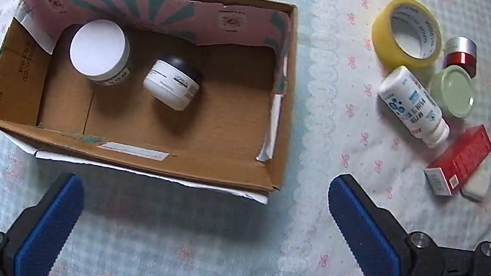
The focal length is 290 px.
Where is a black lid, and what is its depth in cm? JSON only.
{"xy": [173, 60], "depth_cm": 30.8}
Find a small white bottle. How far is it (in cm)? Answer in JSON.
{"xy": [402, 92], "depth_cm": 27.9}
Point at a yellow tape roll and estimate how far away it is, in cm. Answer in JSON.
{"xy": [405, 17], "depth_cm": 33.1}
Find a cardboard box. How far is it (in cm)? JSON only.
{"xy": [228, 143], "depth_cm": 32.9}
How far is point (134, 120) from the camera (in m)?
0.348
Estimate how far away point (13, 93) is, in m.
0.302
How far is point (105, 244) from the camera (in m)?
0.314
